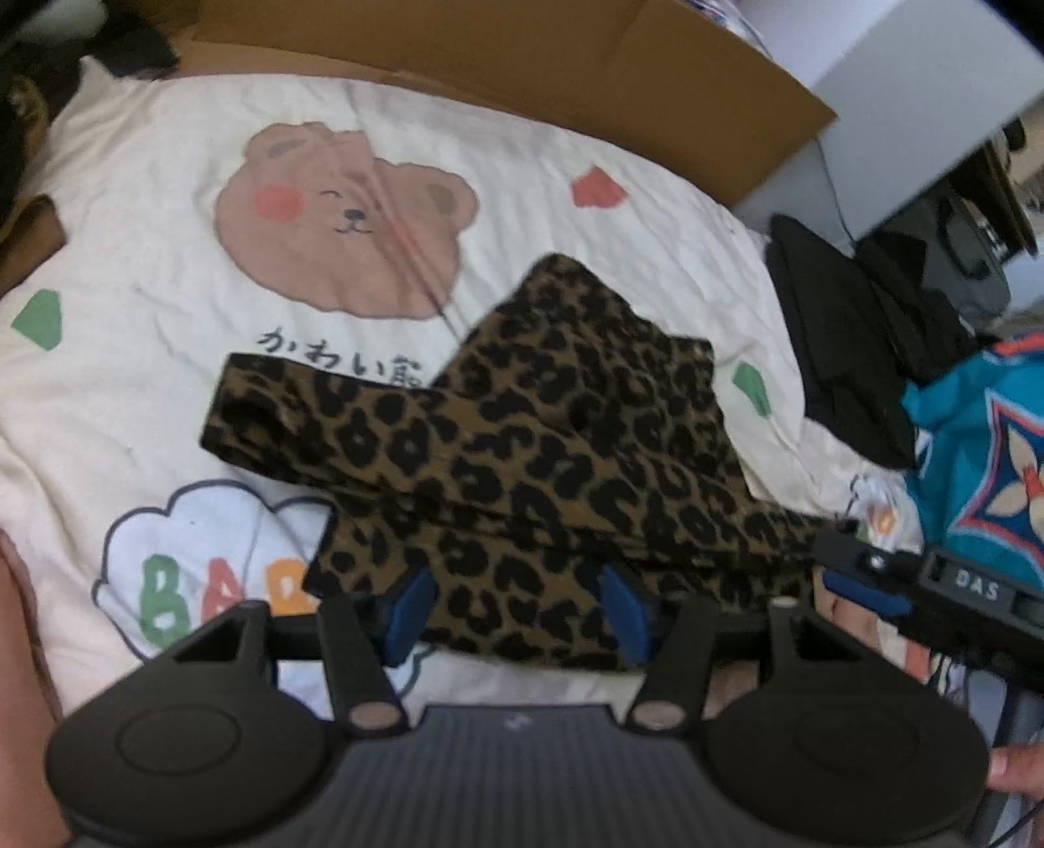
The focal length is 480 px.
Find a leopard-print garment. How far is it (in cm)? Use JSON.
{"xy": [567, 445], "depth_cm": 23.7}
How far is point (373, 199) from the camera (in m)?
0.299
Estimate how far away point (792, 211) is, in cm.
50.2
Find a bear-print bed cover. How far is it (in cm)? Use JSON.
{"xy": [335, 225], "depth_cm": 27.8}
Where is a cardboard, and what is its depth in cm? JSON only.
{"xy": [646, 77], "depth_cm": 38.3}
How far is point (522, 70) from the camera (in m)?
0.410
